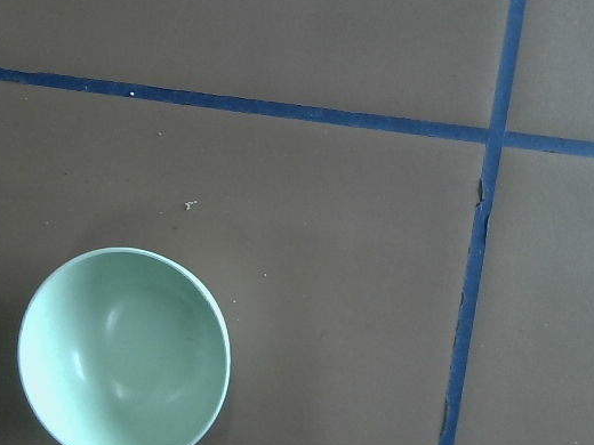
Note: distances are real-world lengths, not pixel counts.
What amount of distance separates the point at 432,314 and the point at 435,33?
187mm

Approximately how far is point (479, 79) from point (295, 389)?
0.242 meters

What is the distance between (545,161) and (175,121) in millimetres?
249

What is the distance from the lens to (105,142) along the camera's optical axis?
37.2 centimetres

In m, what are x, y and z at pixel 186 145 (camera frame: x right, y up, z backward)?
(-0.077, 0.054, -0.367)

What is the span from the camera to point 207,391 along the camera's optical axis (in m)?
0.341

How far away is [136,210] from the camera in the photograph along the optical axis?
37.2 centimetres

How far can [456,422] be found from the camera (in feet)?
1.174

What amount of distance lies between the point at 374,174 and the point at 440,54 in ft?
0.294

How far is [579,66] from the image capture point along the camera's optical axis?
346mm

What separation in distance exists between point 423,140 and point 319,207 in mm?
82

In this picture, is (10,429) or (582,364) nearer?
(582,364)

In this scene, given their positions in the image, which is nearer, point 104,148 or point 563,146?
point 563,146

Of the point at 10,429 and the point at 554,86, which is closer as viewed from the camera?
the point at 554,86

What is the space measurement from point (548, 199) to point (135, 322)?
28.9 centimetres

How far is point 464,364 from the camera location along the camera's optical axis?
35.7 cm

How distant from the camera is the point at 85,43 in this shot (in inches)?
14.61

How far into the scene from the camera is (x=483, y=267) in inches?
13.93

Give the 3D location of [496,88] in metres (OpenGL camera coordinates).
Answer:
(0.130, 0.088, -0.350)

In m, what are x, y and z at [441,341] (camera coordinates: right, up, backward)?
(0.096, -0.080, -0.357)

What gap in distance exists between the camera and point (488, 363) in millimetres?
355
